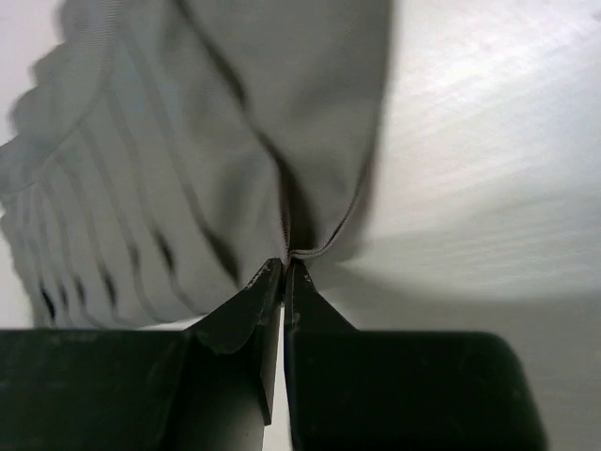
depth of the clothing @ x=189, y=141: 18.6 cm
distance camera to the point at x=447, y=179: 13.0 cm
the point at x=569, y=306 z distance from camera: 11.2 cm
depth to the point at x=428, y=108: 13.0 cm
